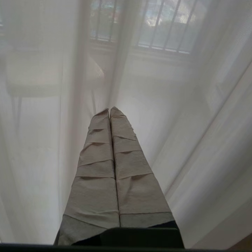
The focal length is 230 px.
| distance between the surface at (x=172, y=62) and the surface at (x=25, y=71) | 200 mm |
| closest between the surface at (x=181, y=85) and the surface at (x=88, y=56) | The surface at (x=88, y=56) |
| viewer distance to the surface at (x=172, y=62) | 308 mm |
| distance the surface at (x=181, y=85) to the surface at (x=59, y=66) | 173 mm |
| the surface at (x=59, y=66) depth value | 298 mm |
